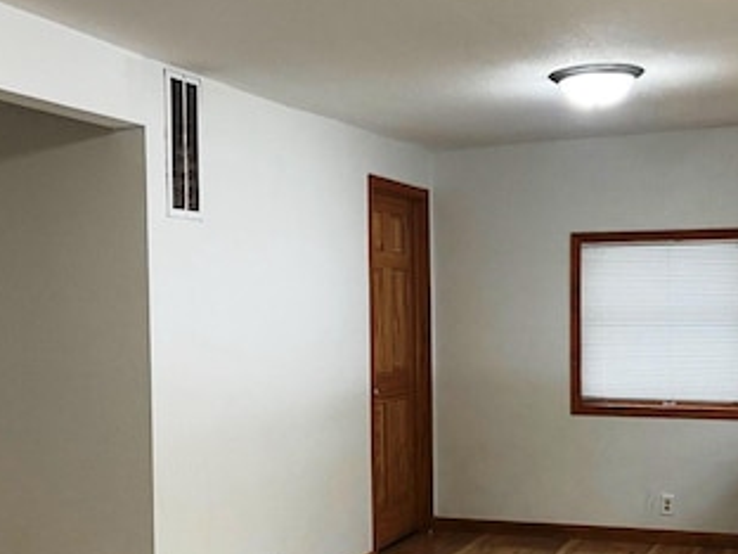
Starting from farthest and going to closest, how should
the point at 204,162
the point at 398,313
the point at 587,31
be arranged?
the point at 398,313 > the point at 204,162 > the point at 587,31

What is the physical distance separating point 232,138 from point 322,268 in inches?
40.0

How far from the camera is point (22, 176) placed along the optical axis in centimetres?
444

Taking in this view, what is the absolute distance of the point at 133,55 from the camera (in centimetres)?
421

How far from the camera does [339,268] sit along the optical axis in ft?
19.1

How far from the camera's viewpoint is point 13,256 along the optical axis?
4.47m

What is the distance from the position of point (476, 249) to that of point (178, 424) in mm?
2947

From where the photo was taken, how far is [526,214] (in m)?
6.73

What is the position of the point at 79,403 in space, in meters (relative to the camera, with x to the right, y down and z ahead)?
(-1.11, 0.49, 4.35)

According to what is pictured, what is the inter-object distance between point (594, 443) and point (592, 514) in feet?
1.40

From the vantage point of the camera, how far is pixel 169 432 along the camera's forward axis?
4.32 meters

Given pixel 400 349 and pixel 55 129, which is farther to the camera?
pixel 400 349

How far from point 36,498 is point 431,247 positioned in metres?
3.23

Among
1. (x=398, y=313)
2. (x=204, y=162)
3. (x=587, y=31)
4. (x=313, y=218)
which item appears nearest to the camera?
(x=587, y=31)

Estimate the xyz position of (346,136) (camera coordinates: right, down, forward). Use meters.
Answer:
(-0.11, -0.73, 5.93)

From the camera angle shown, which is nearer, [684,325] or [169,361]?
[169,361]

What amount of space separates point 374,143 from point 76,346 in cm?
244

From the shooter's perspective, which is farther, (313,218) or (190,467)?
(313,218)

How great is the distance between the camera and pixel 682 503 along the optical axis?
630cm

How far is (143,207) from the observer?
13.9 feet

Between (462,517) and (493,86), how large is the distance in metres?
3.05

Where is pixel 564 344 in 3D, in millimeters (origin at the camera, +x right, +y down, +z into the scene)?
(1171, 405, 6635)

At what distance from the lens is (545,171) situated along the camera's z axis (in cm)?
667
